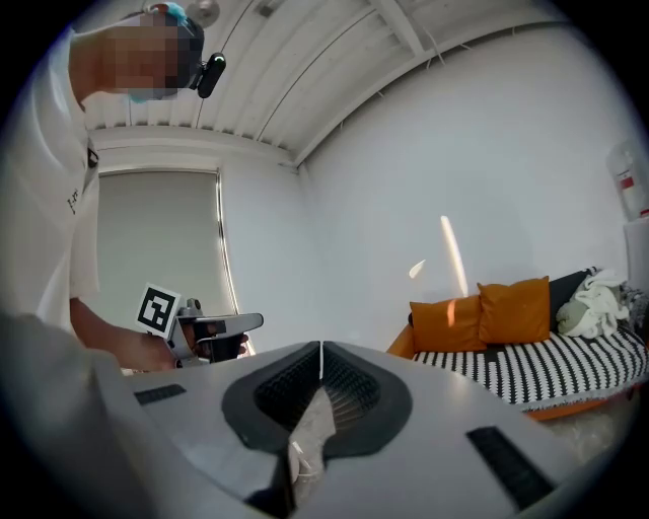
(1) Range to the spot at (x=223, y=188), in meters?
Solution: 1.239 meters
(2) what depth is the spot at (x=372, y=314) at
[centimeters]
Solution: 139.8 centimeters
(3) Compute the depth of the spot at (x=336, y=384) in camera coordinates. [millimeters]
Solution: 86 millimeters
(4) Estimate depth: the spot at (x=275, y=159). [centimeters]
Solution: 165.5 centimeters
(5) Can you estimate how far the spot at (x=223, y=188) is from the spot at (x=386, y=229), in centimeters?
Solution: 157.5 centimeters
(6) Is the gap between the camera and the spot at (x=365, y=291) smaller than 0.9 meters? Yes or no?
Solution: No
